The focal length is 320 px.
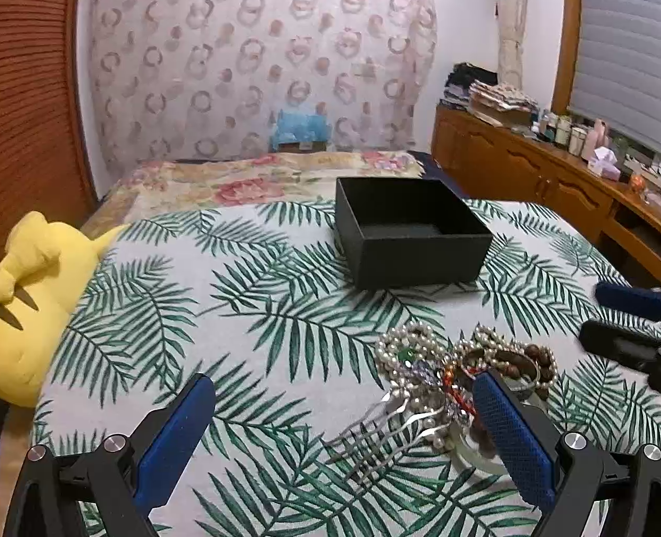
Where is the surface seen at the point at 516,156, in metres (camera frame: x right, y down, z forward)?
(0.965, -0.600, 1.412)

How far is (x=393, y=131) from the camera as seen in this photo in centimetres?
209.1

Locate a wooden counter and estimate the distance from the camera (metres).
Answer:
(581, 190), 1.043 metres

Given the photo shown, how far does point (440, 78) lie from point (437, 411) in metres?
2.404

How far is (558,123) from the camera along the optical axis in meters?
1.377

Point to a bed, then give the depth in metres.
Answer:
(262, 179), 1.231 metres

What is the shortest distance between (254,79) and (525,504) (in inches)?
86.35

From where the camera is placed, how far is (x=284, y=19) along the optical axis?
155.1cm

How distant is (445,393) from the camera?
18.0 cm

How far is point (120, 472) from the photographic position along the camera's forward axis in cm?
5.1

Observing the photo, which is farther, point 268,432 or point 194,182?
point 194,182

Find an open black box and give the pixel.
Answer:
(409,232)

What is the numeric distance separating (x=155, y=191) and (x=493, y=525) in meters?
1.329

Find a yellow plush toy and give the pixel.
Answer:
(26, 305)

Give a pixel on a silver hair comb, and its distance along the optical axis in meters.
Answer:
(388, 431), 0.184 meters

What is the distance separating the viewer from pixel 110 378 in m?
0.196

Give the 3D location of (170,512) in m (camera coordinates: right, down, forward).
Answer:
(-0.095, 0.138, 0.129)

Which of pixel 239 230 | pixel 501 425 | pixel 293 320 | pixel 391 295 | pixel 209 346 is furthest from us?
pixel 239 230

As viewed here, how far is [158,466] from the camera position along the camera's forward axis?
63 millimetres

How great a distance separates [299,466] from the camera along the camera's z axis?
6.43 inches

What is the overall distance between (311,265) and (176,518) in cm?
24.6

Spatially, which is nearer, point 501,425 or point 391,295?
point 501,425
